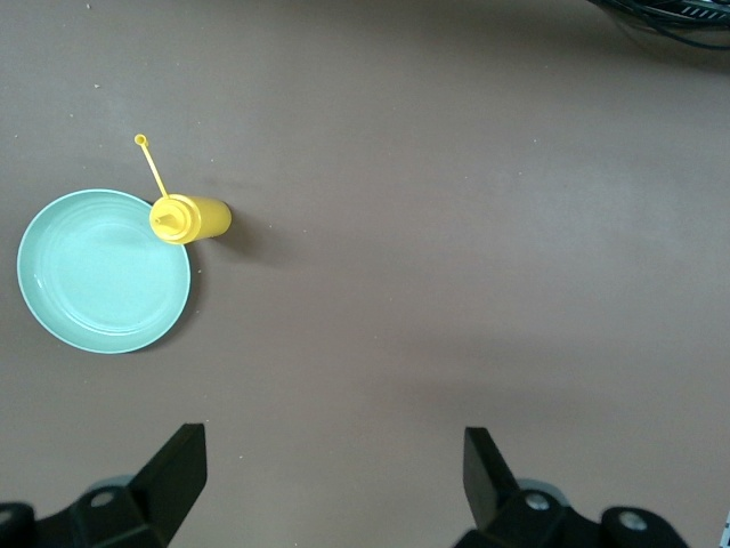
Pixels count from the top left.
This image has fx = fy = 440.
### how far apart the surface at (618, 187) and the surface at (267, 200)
45.4 centimetres

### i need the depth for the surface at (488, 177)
56.3 centimetres

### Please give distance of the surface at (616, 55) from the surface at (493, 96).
16.5 centimetres

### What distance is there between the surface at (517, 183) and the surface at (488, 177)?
3.8 centimetres

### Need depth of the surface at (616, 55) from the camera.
55.2 centimetres

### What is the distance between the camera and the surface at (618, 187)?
57.2 centimetres

